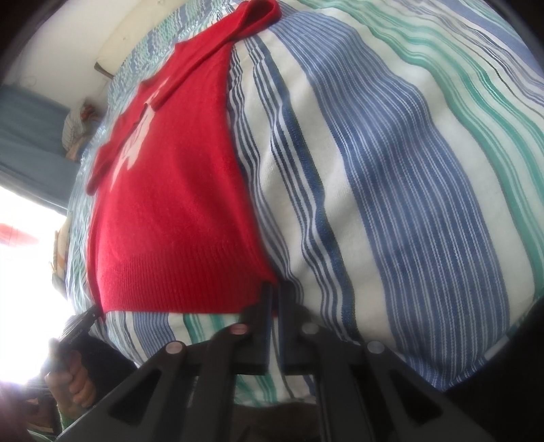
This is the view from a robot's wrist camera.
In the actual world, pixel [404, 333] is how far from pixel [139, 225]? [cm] The estimated distance from pixel [139, 225] to pixel [404, 333] is 18.1 cm.
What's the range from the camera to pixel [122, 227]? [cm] The distance from the camera to pixel [122, 227] is 15.8 cm.
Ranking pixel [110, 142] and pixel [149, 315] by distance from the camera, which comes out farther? In this photo, of pixel [110, 142] and pixel [149, 315], the more distant one is pixel [110, 142].
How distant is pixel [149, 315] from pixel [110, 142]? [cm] The distance separating pixel [110, 142] and pixel [149, 315] is roughly 42.7 cm.
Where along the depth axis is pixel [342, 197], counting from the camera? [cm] Pixel [342, 197] lies at roughly 7.6 cm from the camera.
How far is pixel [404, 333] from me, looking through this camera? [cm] Measured from the camera, pixel [404, 333] is 6.4 cm away.
